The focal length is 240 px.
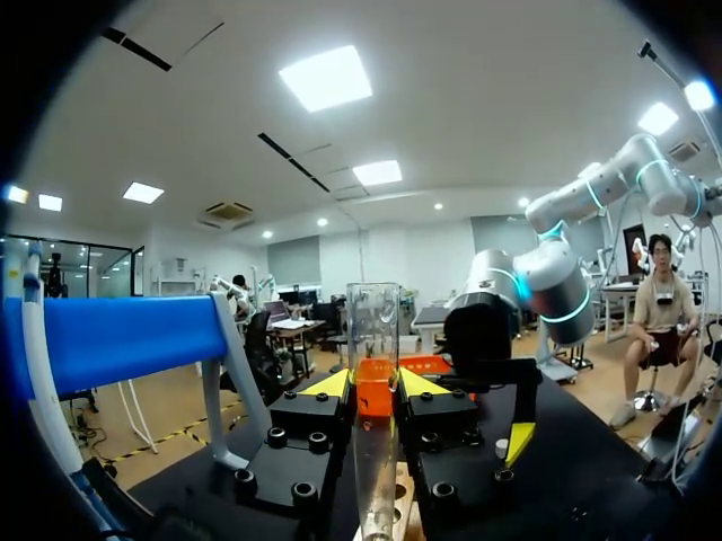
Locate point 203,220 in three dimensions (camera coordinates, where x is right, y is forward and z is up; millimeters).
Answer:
(-3191, 3586, 1172)

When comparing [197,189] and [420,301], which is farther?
[420,301]

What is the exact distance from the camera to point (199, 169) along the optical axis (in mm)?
2111

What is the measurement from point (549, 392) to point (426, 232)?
5.027 m

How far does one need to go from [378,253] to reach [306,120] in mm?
3669

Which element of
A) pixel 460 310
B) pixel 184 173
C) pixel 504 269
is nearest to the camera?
pixel 460 310

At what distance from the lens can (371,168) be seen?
286.6cm

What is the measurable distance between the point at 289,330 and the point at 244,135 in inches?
77.60

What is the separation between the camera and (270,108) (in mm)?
1541

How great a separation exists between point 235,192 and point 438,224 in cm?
412.2

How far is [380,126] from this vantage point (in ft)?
6.737

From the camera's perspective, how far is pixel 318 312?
13.960 ft

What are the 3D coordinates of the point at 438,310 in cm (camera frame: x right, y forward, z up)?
(69.1, 246.3, -29.9)

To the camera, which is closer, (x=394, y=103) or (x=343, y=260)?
(x=394, y=103)

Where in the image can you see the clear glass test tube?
(372, 321)

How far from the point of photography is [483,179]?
329.8cm

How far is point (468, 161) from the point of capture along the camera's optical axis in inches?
109.55

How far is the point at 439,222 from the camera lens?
16.803ft
